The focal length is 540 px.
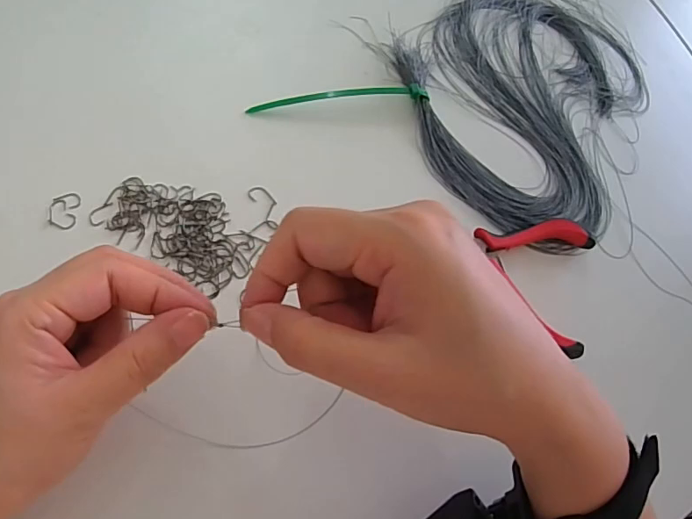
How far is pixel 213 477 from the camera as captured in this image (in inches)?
9.22

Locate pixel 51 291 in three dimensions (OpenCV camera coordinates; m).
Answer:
(-0.104, 0.011, 0.171)

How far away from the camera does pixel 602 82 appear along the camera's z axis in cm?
38.7

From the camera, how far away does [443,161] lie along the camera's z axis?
1.058 ft

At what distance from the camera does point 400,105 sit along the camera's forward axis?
0.333m

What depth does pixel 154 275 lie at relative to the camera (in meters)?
0.193

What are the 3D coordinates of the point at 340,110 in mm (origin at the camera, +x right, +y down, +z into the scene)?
(0, -90, 325)

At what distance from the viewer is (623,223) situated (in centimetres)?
34.1

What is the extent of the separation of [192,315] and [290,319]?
37 millimetres

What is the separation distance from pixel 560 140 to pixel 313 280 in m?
0.241

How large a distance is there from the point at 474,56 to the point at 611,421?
0.877 ft

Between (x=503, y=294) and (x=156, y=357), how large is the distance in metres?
0.127

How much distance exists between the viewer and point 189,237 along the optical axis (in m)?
0.275

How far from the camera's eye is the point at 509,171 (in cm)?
43.3

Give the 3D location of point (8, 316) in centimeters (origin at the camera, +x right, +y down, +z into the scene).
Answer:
(-11.7, 1.9, 16.1)

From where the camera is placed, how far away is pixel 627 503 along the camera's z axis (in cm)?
18.8
